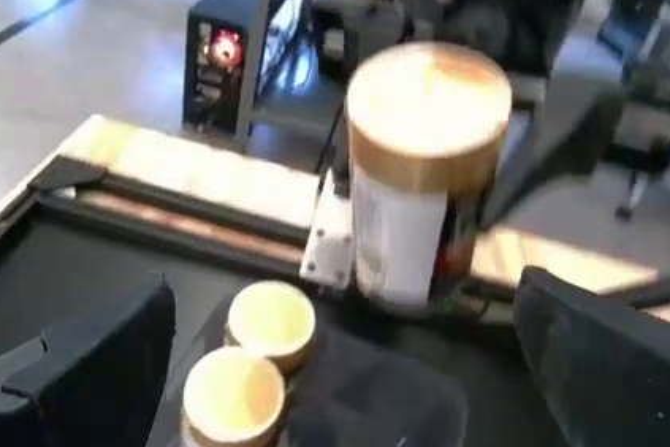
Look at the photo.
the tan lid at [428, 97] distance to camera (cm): 19.0
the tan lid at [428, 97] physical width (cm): 5.5
